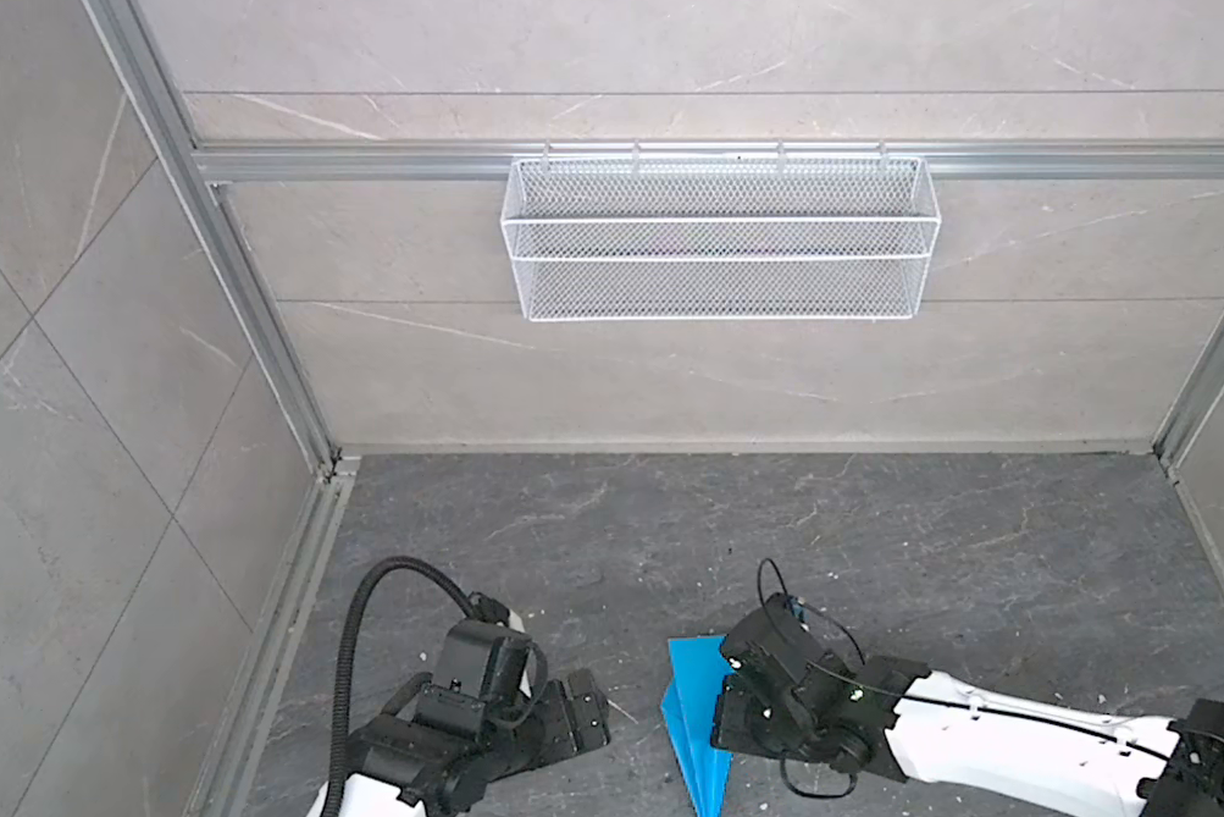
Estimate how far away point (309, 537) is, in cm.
119.5
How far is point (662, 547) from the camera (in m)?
1.128
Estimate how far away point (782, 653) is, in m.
0.671
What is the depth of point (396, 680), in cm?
100.4
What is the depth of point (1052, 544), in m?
1.139
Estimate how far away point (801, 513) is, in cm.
116.6
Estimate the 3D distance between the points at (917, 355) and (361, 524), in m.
0.756
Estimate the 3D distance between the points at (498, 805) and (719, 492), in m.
0.489
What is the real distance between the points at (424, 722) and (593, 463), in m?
0.643
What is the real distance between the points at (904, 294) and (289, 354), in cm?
76.8
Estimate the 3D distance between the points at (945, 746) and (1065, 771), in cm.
8.5
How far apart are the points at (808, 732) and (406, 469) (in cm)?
78.0
